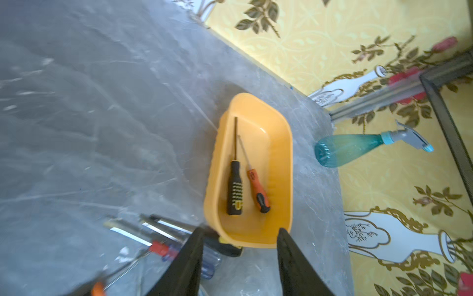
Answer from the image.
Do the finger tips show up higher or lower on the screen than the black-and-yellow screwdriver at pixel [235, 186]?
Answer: In the picture, the finger tips appear lower than the black-and-yellow screwdriver at pixel [235, 186].
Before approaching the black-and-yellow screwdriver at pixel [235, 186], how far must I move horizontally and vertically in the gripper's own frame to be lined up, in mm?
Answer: It's 4 millimeters to the left and 110 millimeters down in the gripper's frame.
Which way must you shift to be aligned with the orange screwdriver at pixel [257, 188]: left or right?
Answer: My answer: right.
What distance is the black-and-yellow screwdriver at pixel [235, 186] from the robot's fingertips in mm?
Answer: The gap is 202 millimeters.
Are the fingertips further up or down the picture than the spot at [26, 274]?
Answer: In the picture, the fingertips appear further up.
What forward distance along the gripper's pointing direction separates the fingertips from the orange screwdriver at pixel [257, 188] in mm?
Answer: 197 millimeters or so.
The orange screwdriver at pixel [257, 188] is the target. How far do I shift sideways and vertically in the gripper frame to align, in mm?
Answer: To line the gripper up with the orange screwdriver at pixel [257, 188] in its own frame, it should move 39 millimeters to the right and 138 millimeters down.
